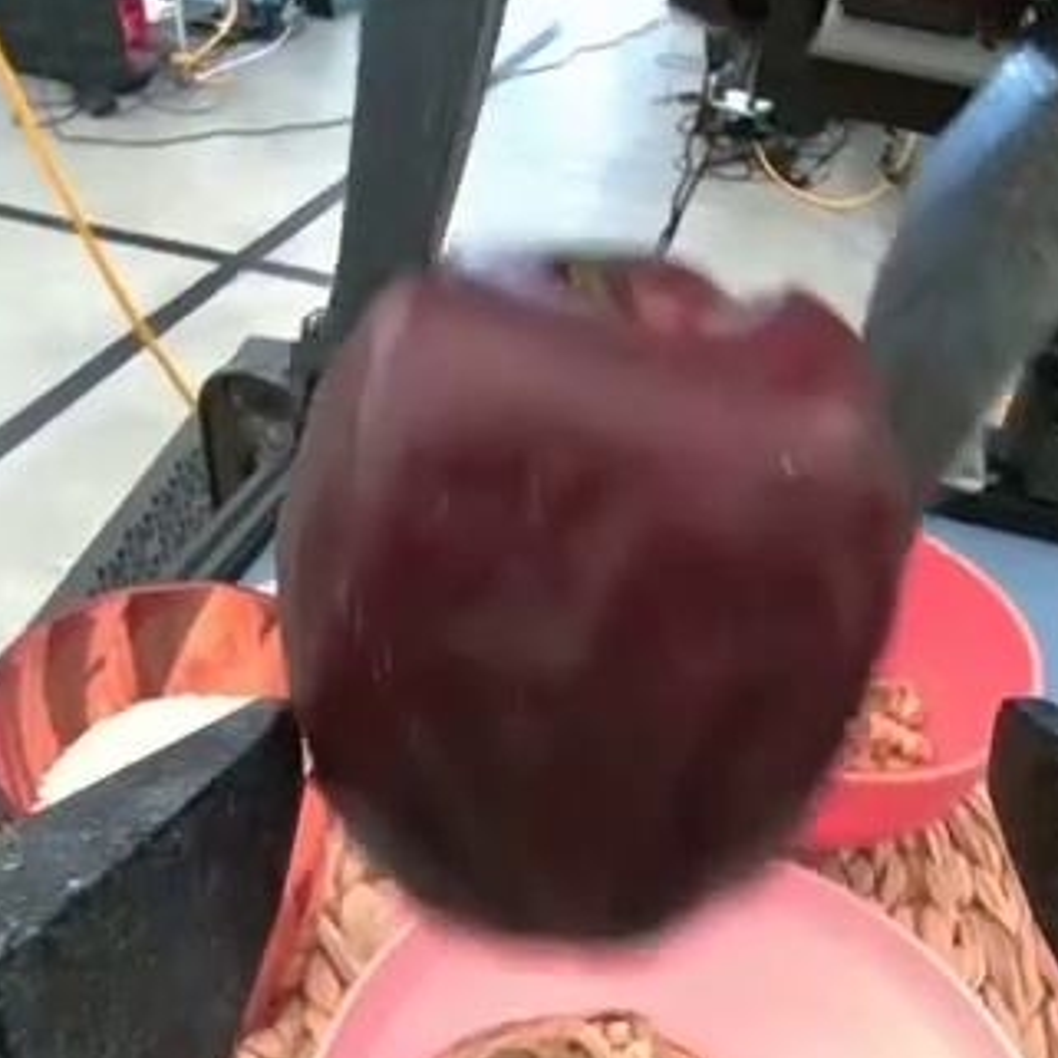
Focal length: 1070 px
depth of the red bowl at (960, 650) - 39.1cm
the dark red fruit measured width - 5.8cm
